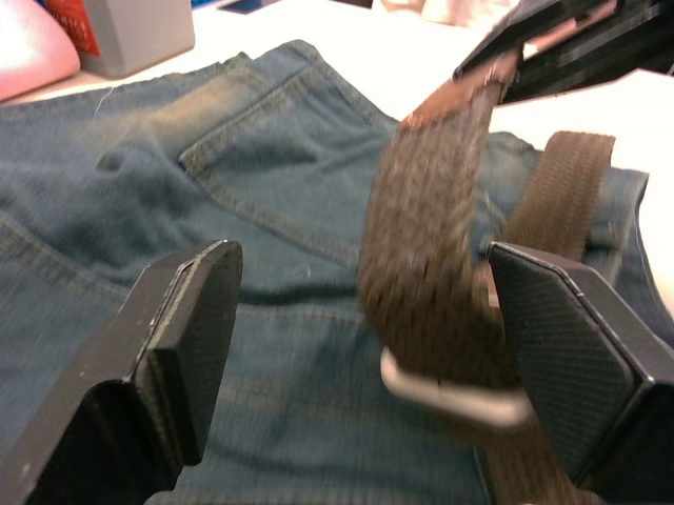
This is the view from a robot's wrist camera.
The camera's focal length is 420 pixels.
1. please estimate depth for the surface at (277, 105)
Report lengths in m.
0.344 m.
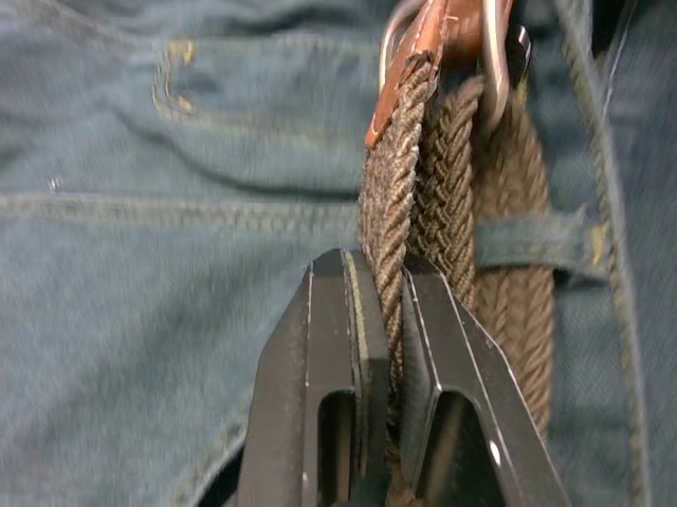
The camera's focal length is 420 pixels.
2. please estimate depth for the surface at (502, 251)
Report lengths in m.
0.103 m.
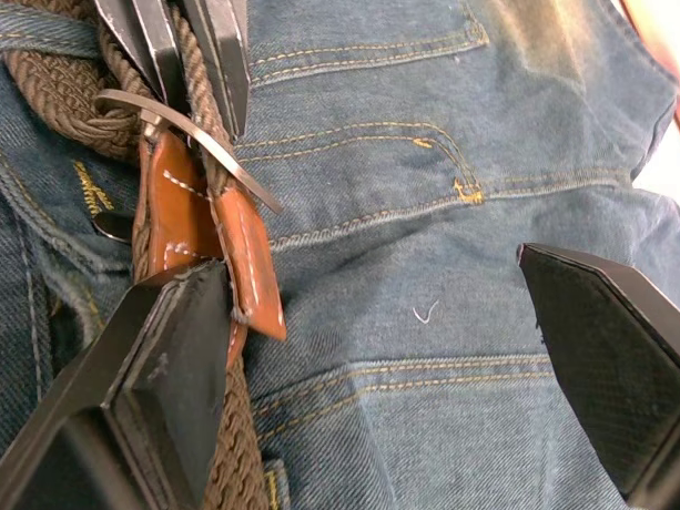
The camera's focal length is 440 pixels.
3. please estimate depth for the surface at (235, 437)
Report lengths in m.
0.102 m.
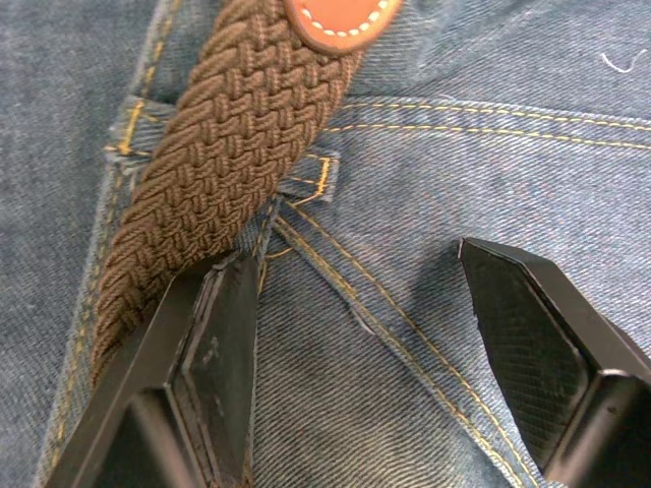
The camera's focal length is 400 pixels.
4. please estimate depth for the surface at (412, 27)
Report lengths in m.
0.096 m.
